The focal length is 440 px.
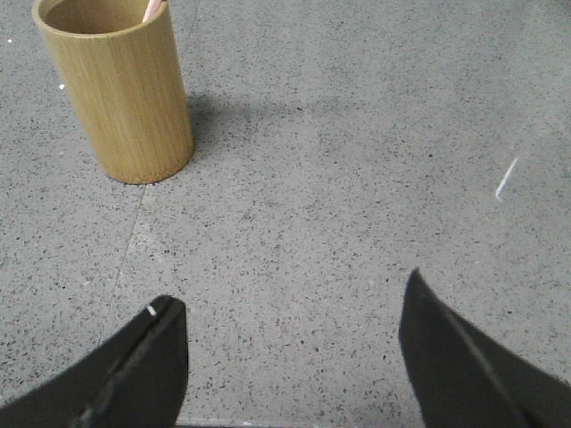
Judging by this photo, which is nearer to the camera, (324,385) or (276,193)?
(324,385)

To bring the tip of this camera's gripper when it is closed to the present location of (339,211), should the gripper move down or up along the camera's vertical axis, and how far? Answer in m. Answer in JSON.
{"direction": "up", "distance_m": 0.026}

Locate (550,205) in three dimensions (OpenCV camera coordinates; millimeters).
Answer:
(211, 2, 349)

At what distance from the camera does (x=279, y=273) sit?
30.9 centimetres

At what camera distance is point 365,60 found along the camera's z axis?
468mm

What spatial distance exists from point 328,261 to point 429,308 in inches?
8.52

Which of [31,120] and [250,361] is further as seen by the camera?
[31,120]

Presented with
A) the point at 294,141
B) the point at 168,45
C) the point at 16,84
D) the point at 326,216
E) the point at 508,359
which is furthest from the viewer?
the point at 16,84

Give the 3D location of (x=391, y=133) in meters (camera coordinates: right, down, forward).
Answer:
(0.098, -0.063, 0.398)

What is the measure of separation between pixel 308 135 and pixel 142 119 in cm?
14.9

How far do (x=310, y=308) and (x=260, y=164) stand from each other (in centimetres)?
13.5

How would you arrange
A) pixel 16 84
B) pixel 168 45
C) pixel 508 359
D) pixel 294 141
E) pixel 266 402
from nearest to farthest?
pixel 508 359 < pixel 266 402 < pixel 168 45 < pixel 294 141 < pixel 16 84

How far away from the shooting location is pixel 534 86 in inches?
17.42

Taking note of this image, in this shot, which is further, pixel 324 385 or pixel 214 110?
pixel 214 110

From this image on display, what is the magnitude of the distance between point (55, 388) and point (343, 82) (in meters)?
0.412

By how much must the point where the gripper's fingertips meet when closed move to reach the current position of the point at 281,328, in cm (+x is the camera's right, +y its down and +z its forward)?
(-0.4, 4.9, 16.7)

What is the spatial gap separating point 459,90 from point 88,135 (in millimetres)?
342

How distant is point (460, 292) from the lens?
0.986 ft

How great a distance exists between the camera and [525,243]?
0.326m

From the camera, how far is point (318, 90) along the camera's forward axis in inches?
17.11

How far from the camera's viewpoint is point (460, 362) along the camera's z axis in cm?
8.1

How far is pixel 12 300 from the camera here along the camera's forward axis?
0.295 meters

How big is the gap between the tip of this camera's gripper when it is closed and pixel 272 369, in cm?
16.7

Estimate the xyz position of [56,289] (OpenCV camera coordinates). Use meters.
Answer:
(-0.153, 0.058, 0.300)

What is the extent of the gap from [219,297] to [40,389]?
0.226 m

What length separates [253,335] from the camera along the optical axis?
0.281 m

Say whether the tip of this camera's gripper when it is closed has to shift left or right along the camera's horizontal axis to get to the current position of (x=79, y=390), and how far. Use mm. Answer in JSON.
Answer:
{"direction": "left", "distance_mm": 36}
